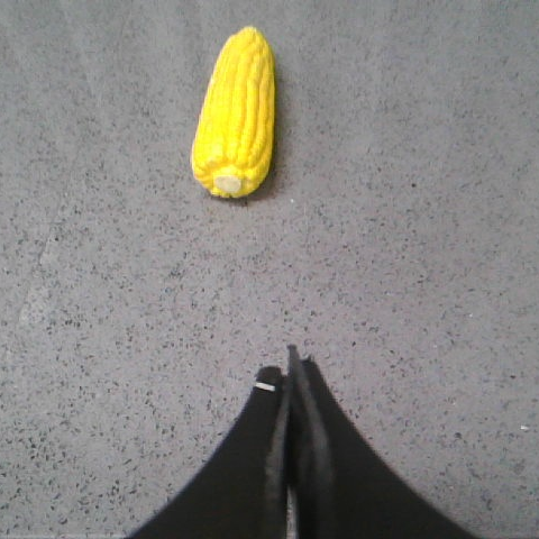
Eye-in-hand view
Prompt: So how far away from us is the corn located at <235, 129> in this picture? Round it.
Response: It's roughly 35cm from the lens.

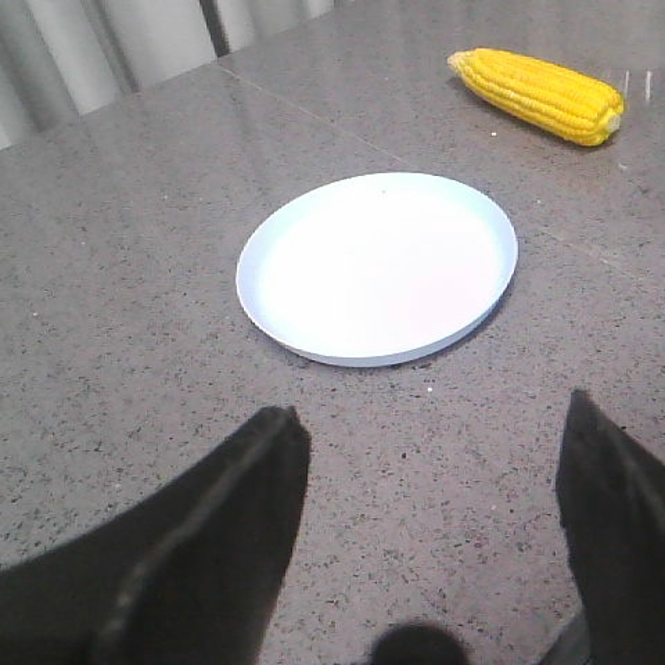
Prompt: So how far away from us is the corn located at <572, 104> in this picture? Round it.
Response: It's roughly 53cm from the lens.

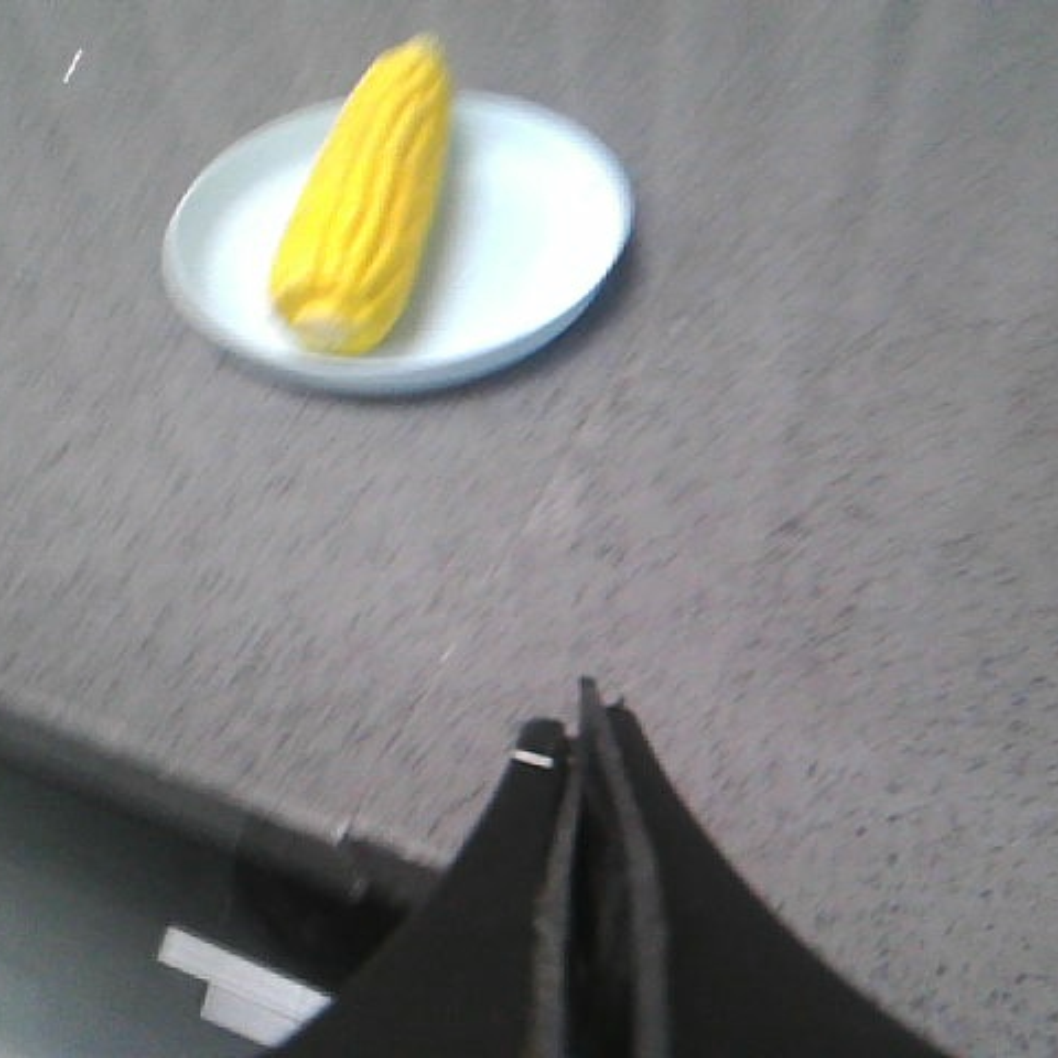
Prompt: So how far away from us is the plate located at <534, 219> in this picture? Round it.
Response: It's roughly 48cm from the lens.

